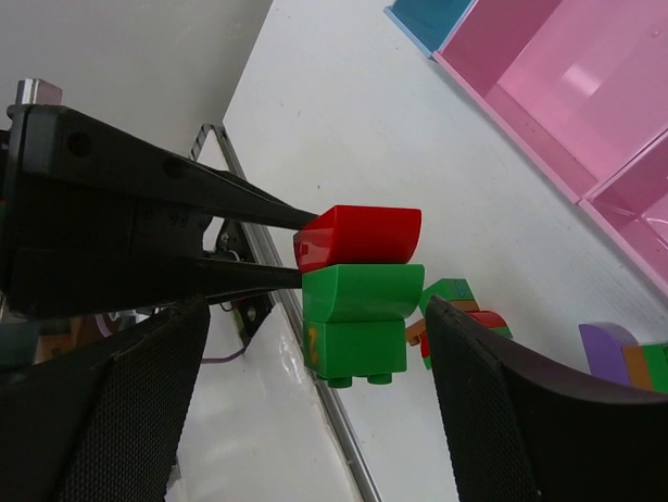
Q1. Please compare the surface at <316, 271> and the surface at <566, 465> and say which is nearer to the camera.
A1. The surface at <566, 465>.

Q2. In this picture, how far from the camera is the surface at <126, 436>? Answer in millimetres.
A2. It's 89 mm away.

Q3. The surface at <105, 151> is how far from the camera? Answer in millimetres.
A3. The surface at <105, 151> sits about 140 mm away.

